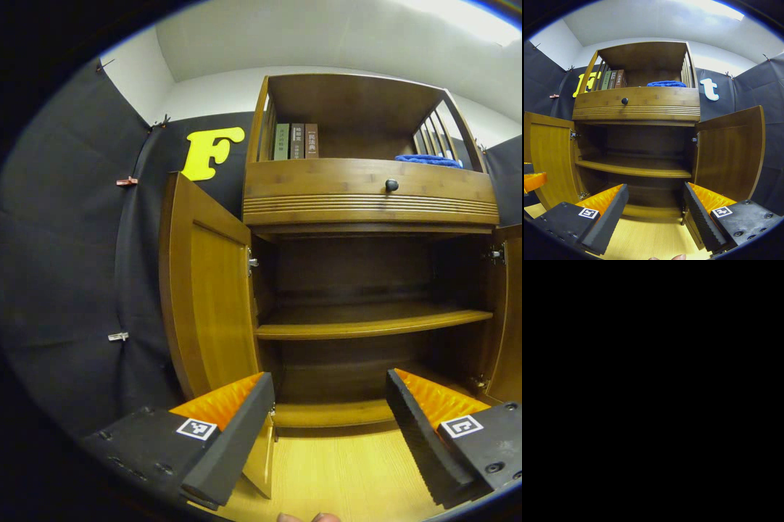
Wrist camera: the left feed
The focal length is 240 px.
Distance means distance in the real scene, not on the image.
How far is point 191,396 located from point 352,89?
0.836 meters

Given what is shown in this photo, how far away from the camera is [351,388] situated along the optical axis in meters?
0.565

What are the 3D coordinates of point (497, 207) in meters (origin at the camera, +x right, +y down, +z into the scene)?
(0.461, -0.135, 0.273)

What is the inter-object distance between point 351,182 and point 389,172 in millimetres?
80

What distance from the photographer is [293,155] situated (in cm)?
66.3

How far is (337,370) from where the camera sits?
70.6 centimetres

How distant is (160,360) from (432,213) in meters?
1.021

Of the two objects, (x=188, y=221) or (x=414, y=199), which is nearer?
(x=188, y=221)

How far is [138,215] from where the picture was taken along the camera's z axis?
85.4 cm

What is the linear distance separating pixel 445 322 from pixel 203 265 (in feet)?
1.424

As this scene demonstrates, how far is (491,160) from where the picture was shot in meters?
0.617

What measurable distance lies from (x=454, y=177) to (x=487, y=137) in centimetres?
108.4

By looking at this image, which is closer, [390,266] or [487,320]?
[487,320]

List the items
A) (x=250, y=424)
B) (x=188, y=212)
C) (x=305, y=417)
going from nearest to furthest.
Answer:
(x=250, y=424), (x=188, y=212), (x=305, y=417)

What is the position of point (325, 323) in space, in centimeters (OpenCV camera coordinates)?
(13.2, 15.2, 46.7)

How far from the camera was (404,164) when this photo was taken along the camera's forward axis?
348mm

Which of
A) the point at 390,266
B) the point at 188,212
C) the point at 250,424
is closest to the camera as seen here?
the point at 250,424

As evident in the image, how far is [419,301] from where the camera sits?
0.557 metres

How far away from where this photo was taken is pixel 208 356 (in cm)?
20.4

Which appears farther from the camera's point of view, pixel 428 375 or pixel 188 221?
pixel 428 375

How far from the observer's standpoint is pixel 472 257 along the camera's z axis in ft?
1.239

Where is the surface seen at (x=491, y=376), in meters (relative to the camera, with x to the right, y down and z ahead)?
(0.460, 0.294, 0.243)

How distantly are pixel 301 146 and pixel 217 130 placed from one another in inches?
20.99
